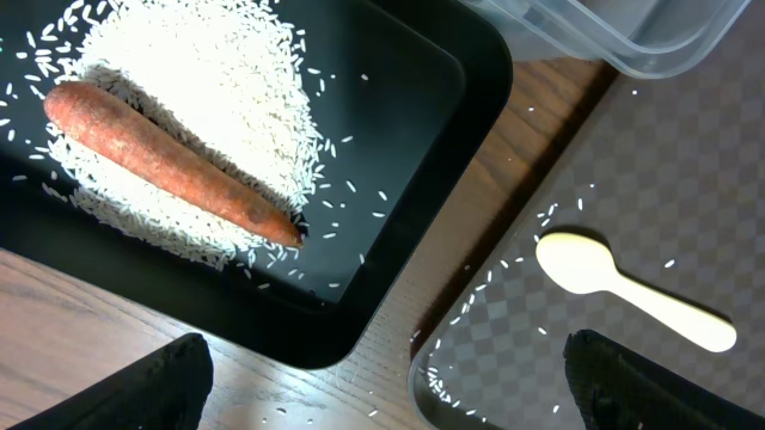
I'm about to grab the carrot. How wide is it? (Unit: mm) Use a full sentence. The carrot is roughly 22 mm across.
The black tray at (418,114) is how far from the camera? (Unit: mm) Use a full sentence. In this image, the depth of the black tray at (418,114) is roughly 205 mm.
